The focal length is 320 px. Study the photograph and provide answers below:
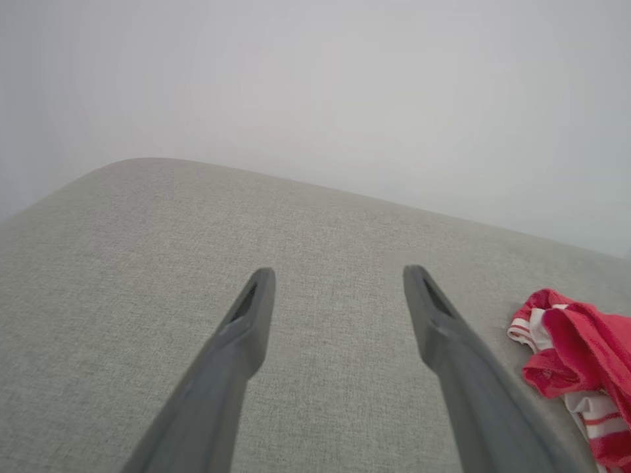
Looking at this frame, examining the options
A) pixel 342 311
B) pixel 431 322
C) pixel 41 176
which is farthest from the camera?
pixel 41 176

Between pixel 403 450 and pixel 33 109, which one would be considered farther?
pixel 33 109

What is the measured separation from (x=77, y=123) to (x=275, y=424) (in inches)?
25.83

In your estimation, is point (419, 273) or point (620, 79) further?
point (620, 79)

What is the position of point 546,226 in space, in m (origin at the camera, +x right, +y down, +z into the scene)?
(0.492, -0.022, 0.650)

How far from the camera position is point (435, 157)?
590 mm

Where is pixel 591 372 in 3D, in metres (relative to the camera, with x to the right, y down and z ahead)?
(0.179, 0.090, 0.195)

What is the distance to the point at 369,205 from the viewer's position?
0.43 m

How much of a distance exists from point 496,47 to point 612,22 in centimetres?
18.8

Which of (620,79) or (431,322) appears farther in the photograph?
(620,79)

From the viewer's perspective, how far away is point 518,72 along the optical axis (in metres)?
0.50

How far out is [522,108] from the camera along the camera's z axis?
0.53 metres

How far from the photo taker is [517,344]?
0.26m

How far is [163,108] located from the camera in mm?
576

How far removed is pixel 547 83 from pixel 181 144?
65.7 centimetres

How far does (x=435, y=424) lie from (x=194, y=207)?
300 millimetres

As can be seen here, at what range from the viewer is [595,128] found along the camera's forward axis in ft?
1.77

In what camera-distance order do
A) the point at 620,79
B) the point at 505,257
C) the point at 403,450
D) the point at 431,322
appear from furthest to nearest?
the point at 620,79
the point at 505,257
the point at 403,450
the point at 431,322

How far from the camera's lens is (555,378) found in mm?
214

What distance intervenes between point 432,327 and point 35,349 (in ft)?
0.79

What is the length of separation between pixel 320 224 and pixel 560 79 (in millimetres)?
501

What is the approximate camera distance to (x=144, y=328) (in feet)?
0.74

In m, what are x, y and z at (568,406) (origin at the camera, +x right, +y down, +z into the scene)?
(0.177, 0.121, 0.213)
